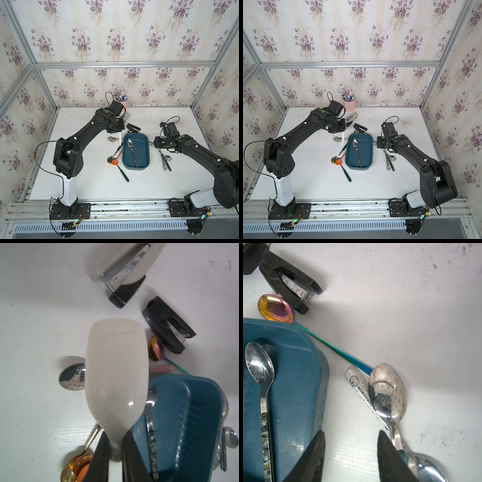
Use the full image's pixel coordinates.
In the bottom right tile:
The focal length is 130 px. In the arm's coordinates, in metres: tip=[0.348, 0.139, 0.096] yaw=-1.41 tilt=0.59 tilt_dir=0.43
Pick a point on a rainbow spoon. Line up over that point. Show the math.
Rainbow spoon: at (275, 308)
Spot straight below the gripper: (358, 409)
Offset right in the image ~ -0.123 m
Offset up in the image ~ 0.136 m
Image right, in the arm's axes = (cos(yaw), sin(yaw)) = (cos(-1.41), sin(-1.41)) = (0.160, -0.987)
Image up, in the arm's axes = (-sin(yaw), cos(yaw)) = (0.987, 0.160)
Move = offset right * image right + offset up * image up = -0.123 * (0.160, -0.987) + 0.136 * (0.987, 0.160) = (0.115, 0.143) m
Target = tip + move = (0.348, 0.139) + (0.115, 0.143) = (0.463, 0.282) m
Distance to move = sqrt(0.115**2 + 0.143**2) = 0.184 m
Lined up before the move (within 0.02 m)? 0.184 >= 0.02, so no
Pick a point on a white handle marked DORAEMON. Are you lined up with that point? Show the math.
White handle marked DORAEMON: at (360, 388)
Spot straight below the gripper: (358, 409)
Offset right in the image ~ 0.002 m
Offset up in the image ~ 0.027 m
Image right, in the arm's axes = (cos(yaw), sin(yaw)) = (cos(-1.41), sin(-1.41)) = (0.160, -0.987)
Image up, in the arm's axes = (-sin(yaw), cos(yaw)) = (0.987, 0.160)
Move = offset right * image right + offset up * image up = 0.002 * (0.160, -0.987) + 0.027 * (0.987, 0.160) = (0.027, 0.002) m
Target = tip + move = (0.348, 0.139) + (0.027, 0.002) = (0.375, 0.141) m
Distance to move = sqrt(0.027**2 + 0.002**2) = 0.027 m
Lined up (within 0.02 m)? 0.027 >= 0.02, so no
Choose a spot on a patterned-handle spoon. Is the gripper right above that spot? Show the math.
Patterned-handle spoon: at (261, 371)
Spot straight below the gripper: (358, 409)
Offset right in the image ~ -0.141 m
Offset up in the image ~ 0.048 m
Image right, in the arm's axes = (cos(yaw), sin(yaw)) = (cos(-1.41), sin(-1.41)) = (0.160, -0.987)
Image up, in the arm's axes = (-sin(yaw), cos(yaw)) = (0.987, 0.160)
Move = offset right * image right + offset up * image up = -0.141 * (0.160, -0.987) + 0.048 * (0.987, 0.160) = (0.025, 0.147) m
Target = tip + move = (0.348, 0.139) + (0.025, 0.147) = (0.373, 0.286) m
Distance to move = sqrt(0.025**2 + 0.147**2) = 0.149 m
Lined up (within 0.02 m)? 0.149 >= 0.02, so no
